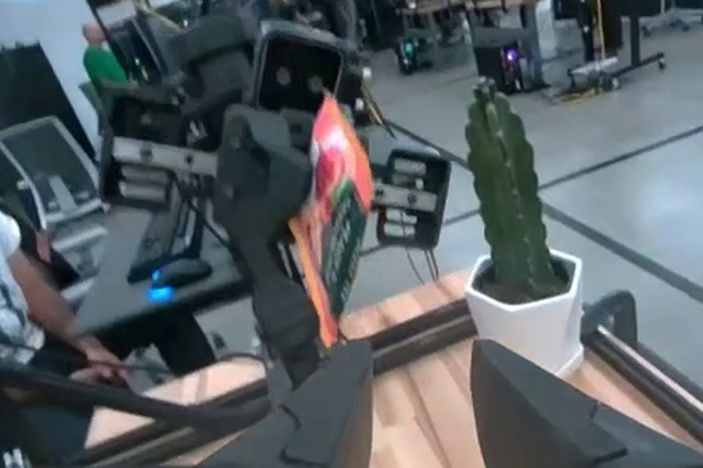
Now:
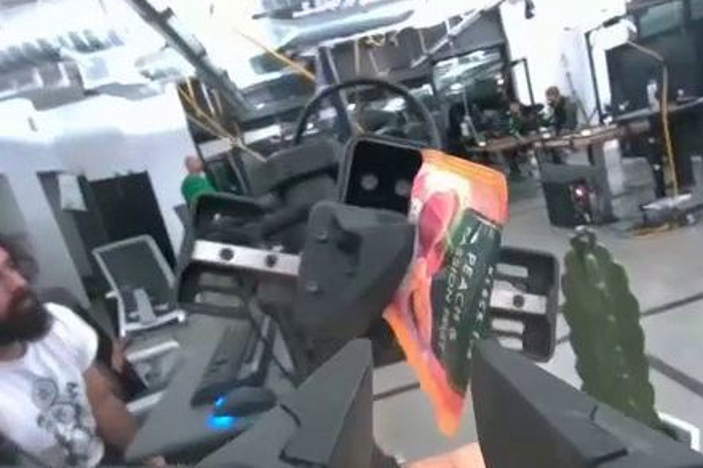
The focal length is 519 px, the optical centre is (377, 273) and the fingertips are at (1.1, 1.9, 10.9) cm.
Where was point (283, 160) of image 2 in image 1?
[194, 35]
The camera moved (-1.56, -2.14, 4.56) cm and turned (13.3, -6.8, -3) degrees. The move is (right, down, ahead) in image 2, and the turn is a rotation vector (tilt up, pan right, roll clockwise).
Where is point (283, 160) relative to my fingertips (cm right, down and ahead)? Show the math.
Same point in image 1: (194, 35)
Lens distortion: too large to triangulate
Depth by eye ≈ 32.7 cm
Right of the camera = (x - centre x) · depth / focal length = (283 - 377) · 32.7 / 519 = -5.9 cm
Down from the camera = (y - centre y) · depth / focal length = (160 - 273) · 32.7 / 519 = -7.1 cm
From the fingertips = (right, down, depth) - fingertips = (-5.9, -7.1, 32.7) - (1.1, 1.9, 10.9) = (-7.0, -9.0, 21.8) cm
Between the fingers? no
